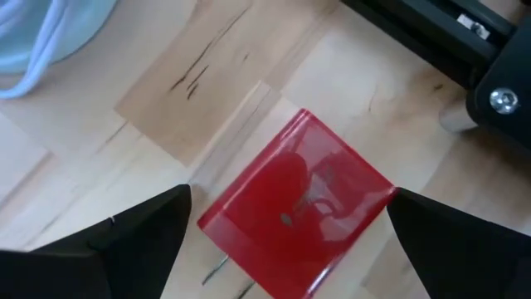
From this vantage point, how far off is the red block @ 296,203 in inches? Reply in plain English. Estimated at 3.7 in.
